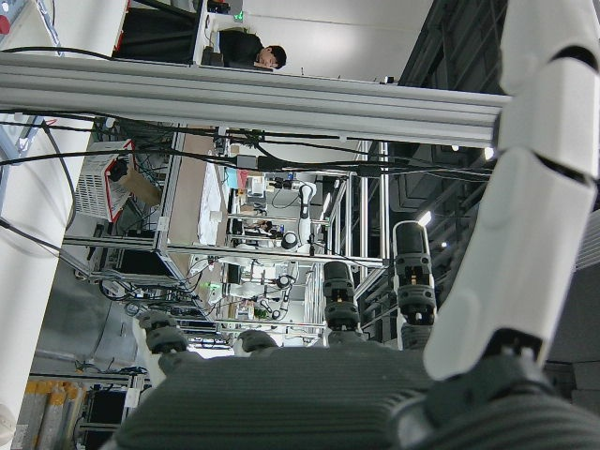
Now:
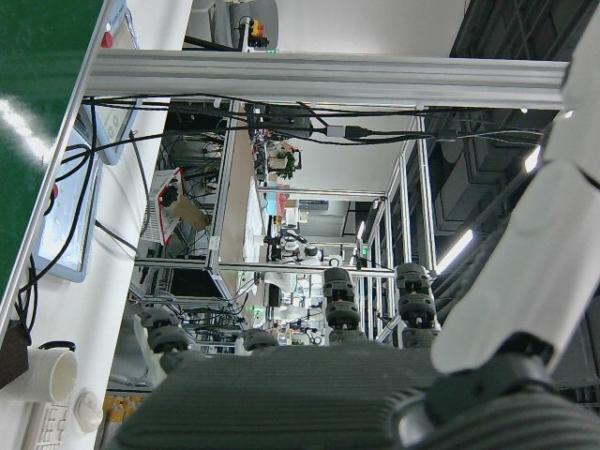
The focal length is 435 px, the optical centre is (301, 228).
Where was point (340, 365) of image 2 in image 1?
on the gripper
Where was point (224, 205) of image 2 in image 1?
[175, 184]
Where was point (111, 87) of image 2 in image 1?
out of view
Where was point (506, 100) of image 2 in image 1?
[435, 138]
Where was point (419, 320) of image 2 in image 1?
on the gripper
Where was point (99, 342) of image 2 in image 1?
[13, 350]
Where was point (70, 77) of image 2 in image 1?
out of view
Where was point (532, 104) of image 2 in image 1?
[464, 143]
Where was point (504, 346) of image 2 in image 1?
on the gripper
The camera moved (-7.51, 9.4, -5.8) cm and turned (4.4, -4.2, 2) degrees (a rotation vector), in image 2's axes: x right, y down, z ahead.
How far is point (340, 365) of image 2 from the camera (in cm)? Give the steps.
Same point in image 1: it moves with the camera, so can't triangulate
Depth by eye ≈ 11.8 cm
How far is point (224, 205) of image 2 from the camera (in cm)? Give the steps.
Same point in image 1: (175, 184)
Lens distortion: small
Corrected for the turn = (175, 184) rotated by (-4.4, 4.2, -2) degrees = (209, 222)
Parallax in y = 222 - 205 = 17 px
Pixels from centre = 222 - 228 = -6 px
Depth = (focal length × move down - pixels from centre × move ahead) / parallax = (435 × 9.4 - (-6) × (-5.8)) / 17 = (4089 - 34.8) / 17 = 4054.2 / 17 = 238.5 cm
